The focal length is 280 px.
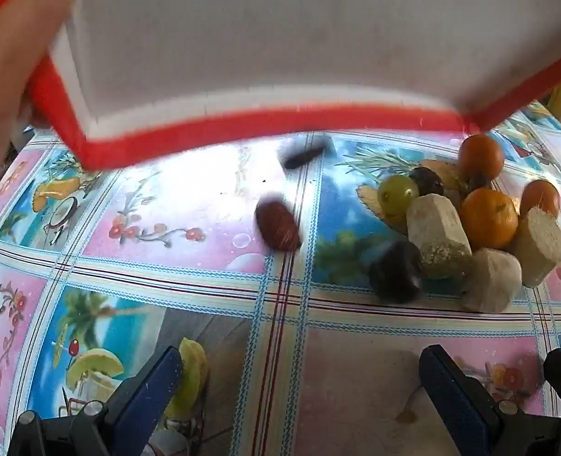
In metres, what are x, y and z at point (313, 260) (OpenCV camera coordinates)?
(0.016, 0.016, 0.137)

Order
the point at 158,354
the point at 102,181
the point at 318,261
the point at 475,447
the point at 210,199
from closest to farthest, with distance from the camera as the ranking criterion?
the point at 475,447, the point at 158,354, the point at 318,261, the point at 210,199, the point at 102,181

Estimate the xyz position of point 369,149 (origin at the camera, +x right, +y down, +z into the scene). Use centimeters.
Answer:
(6.4, -5.9, 19.6)

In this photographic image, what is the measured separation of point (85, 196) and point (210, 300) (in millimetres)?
147

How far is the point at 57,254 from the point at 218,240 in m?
0.120

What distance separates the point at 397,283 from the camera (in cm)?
10.6

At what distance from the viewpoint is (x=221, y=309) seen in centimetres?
12.2

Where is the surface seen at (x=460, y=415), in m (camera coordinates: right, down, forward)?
(0.054, 0.055, 0.059)

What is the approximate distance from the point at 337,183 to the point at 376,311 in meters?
0.085

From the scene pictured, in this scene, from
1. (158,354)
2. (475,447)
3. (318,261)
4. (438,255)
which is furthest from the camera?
(318,261)

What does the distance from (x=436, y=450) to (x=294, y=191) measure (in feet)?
0.506

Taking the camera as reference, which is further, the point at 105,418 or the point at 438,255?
the point at 438,255

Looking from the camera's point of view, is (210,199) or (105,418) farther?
(210,199)

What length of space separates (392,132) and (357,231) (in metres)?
0.116

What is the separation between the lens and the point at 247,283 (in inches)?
5.14

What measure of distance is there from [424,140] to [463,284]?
138 millimetres

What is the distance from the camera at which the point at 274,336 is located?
4.44 inches

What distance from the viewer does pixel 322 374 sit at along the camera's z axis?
3.97 inches

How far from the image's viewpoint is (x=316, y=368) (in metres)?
0.103

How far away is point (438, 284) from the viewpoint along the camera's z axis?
4.85 inches

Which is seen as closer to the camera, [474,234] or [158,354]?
[158,354]

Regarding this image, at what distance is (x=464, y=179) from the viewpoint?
0.149 m

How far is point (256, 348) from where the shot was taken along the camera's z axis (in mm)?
110
